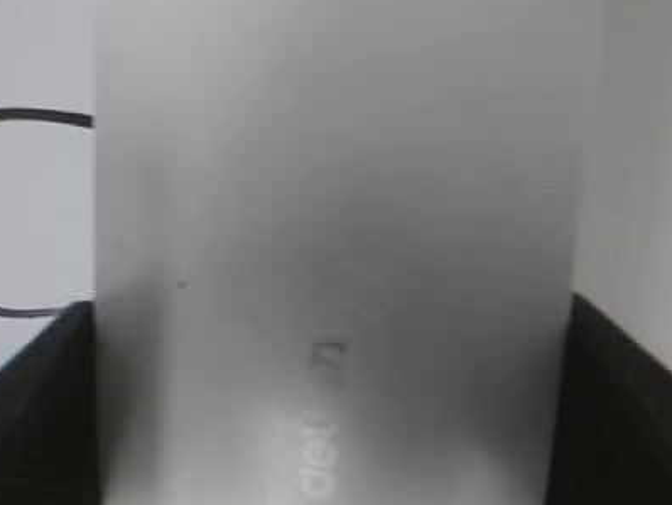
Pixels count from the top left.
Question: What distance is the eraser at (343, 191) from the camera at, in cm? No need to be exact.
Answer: 10 centimeters

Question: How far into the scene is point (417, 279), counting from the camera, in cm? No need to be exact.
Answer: 10 centimeters

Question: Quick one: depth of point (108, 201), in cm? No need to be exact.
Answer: 10 centimeters

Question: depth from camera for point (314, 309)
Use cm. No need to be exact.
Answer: 10 centimeters

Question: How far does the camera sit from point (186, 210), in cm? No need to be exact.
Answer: 10 centimeters

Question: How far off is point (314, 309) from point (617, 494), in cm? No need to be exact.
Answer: 4 centimeters

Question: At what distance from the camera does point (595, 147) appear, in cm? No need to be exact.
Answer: 22 centimeters

